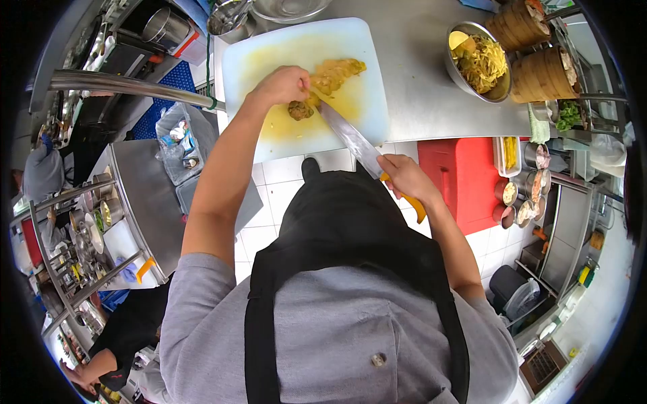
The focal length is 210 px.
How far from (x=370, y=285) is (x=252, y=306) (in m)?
0.126

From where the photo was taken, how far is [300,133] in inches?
18.13

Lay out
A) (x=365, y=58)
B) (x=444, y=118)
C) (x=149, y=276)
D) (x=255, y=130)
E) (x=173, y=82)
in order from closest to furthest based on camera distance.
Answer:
(x=255, y=130) < (x=365, y=58) < (x=444, y=118) < (x=149, y=276) < (x=173, y=82)

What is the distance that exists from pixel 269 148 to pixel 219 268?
331 millimetres

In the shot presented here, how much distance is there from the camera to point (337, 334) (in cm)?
14.9

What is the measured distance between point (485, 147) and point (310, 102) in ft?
2.608

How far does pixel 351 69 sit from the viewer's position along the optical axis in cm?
41.2

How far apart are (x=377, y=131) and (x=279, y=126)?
0.758 ft

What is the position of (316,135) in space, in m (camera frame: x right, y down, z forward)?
(-0.022, -0.130, 0.462)

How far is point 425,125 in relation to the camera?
1.538ft

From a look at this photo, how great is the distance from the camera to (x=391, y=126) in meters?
0.486

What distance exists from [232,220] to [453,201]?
3.051 ft

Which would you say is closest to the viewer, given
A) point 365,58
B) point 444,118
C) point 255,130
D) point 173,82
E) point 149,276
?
point 255,130

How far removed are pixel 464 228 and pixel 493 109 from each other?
2.086 ft

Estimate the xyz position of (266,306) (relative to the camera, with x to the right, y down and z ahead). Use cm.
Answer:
(-5.8, 11.1, 17.4)

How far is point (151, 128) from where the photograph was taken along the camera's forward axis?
1336 millimetres

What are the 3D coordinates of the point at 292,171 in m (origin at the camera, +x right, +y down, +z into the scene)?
(-0.219, -0.140, 1.340)

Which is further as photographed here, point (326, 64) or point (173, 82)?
point (173, 82)

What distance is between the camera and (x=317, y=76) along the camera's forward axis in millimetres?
422

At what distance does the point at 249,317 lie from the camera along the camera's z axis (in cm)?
16.1

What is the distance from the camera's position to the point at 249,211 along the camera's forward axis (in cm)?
118.6

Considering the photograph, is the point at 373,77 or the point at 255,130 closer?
the point at 255,130

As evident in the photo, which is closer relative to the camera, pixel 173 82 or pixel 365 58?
pixel 365 58
